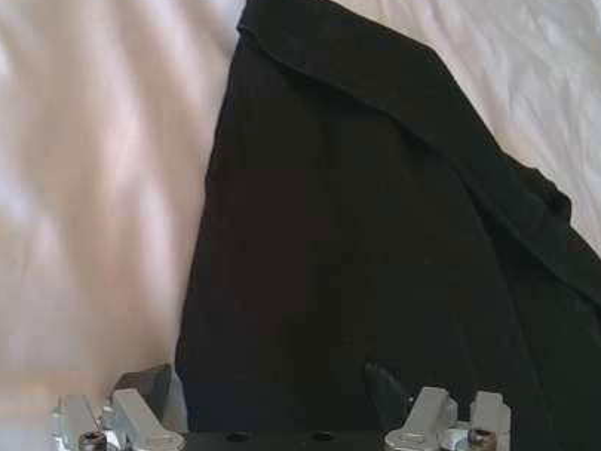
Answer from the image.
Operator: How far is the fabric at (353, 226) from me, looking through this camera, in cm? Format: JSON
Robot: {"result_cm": 30.2}
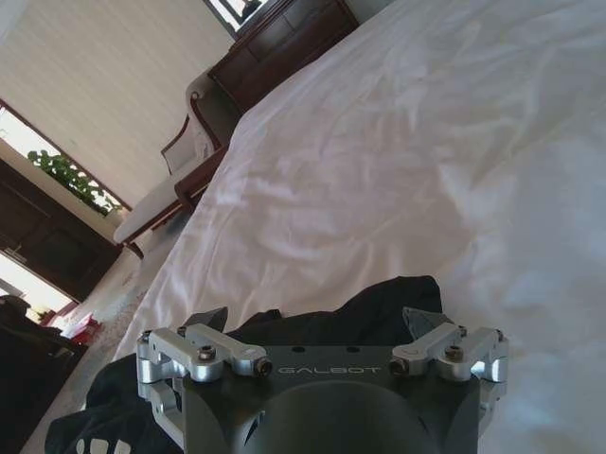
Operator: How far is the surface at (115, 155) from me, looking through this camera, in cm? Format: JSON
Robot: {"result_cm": 406.1}
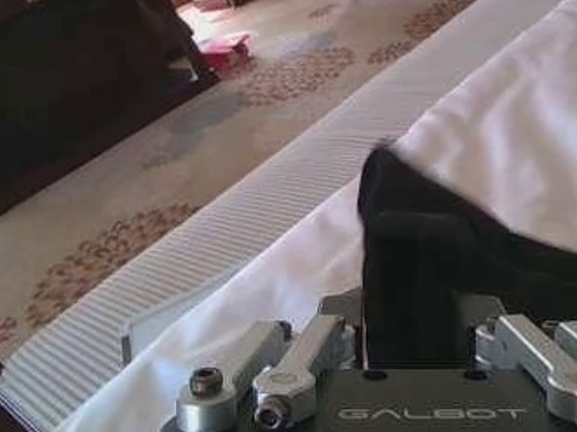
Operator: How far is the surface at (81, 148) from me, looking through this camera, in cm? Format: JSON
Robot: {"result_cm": 308.1}
